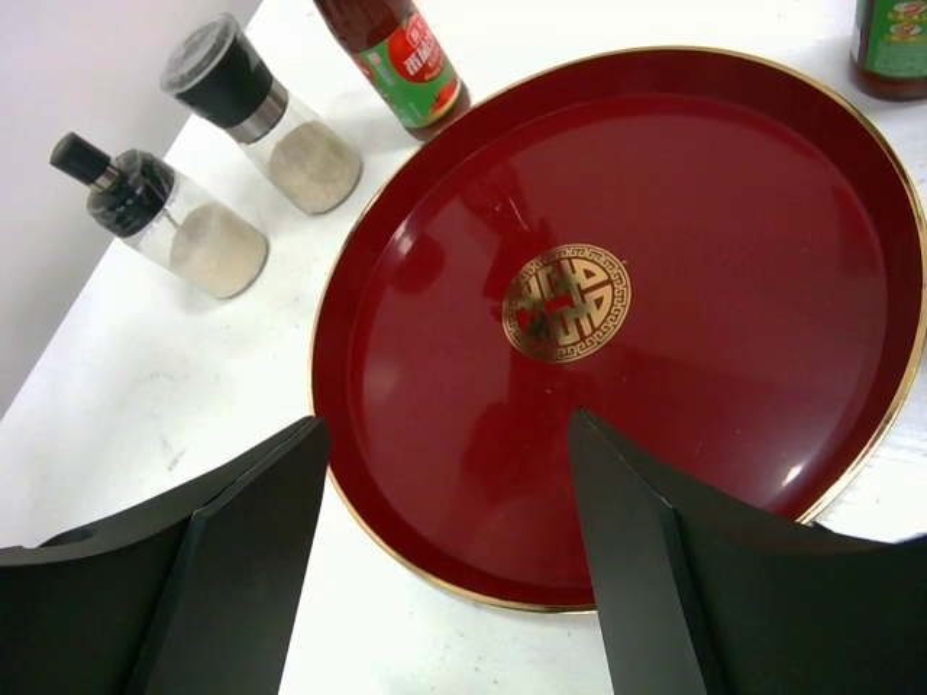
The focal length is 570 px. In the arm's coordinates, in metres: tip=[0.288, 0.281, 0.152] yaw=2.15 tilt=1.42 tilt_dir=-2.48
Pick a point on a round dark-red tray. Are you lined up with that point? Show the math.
Round dark-red tray: pixel (664, 239)
Spot straight below the gripper: (594, 526)
Error right in the image: about 0.055 m
Error up in the image: about 0.136 m
Image right, in the arm's axes = (cos(yaw), sin(yaw)) = (cos(2.15), sin(2.15)) = (-0.547, 0.837)
Image up, in the arm's axes = (-sin(yaw), cos(yaw)) = (-0.837, -0.547)
Move = error right * image right + error up * image up = 0.055 * (-0.547, 0.837) + 0.136 * (-0.837, -0.547) = (-0.144, -0.028) m
Target = tip + move = (0.288, 0.281) + (-0.144, -0.028) = (0.144, 0.253) m
Distance to move = sqrt((-0.144)^2 + (-0.028)^2) = 0.147 m
Lined up (within 0.02 m)? 0.147 >= 0.02, so no
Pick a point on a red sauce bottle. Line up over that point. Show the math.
Red sauce bottle: pixel (384, 35)
Spot straight below the gripper: (594, 526)
Error right in the image: about -0.065 m
Error up in the image: about 0.278 m
Image right, in the arm's axes = (cos(yaw), sin(yaw)) = (cos(2.15), sin(2.15)) = (-0.547, 0.837)
Image up, in the arm's axes = (-sin(yaw), cos(yaw)) = (-0.837, -0.547)
Move = error right * image right + error up * image up = -0.065 * (-0.547, 0.837) + 0.278 * (-0.837, -0.547) = (-0.197, -0.206) m
Target = tip + move = (0.288, 0.281) + (-0.197, -0.206) = (0.091, 0.075) m
Distance to move = sqrt((-0.197)^2 + (-0.206)^2) = 0.285 m
Lined up to begin with (within 0.02 m)? 0.285 >= 0.02, so no
